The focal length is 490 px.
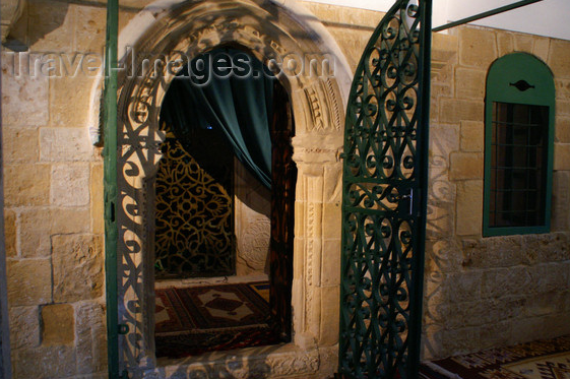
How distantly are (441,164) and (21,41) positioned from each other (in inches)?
103

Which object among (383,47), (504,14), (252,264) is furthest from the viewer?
(252,264)

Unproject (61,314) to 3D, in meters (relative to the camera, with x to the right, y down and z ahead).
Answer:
(-1.18, 0.66, 2.60)

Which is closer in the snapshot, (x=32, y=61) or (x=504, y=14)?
(x=32, y=61)

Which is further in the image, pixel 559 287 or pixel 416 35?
pixel 559 287

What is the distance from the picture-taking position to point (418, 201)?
7.92 feet

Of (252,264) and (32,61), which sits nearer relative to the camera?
(32,61)

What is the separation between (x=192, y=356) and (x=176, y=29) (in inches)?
76.2

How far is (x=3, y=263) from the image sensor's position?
1.14 meters

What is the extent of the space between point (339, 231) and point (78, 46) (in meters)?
1.83

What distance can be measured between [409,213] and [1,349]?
1.88 metres

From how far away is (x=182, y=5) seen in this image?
267cm

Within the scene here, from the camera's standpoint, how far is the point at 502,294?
3.67 m

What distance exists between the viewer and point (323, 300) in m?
3.11

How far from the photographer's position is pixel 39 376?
2.58 meters

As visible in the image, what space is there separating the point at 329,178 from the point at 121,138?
1258 millimetres

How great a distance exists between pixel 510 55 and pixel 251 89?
235 centimetres

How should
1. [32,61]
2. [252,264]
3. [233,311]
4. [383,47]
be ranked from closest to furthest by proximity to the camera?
[32,61]
[383,47]
[233,311]
[252,264]

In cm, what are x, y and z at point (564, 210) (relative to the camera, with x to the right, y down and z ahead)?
(227, 17, 389)

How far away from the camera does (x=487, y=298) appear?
11.8 ft

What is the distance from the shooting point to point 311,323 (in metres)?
3.14

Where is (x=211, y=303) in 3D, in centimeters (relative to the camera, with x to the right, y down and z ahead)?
(-71, 111, 477)

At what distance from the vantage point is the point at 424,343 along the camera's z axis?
3440 mm
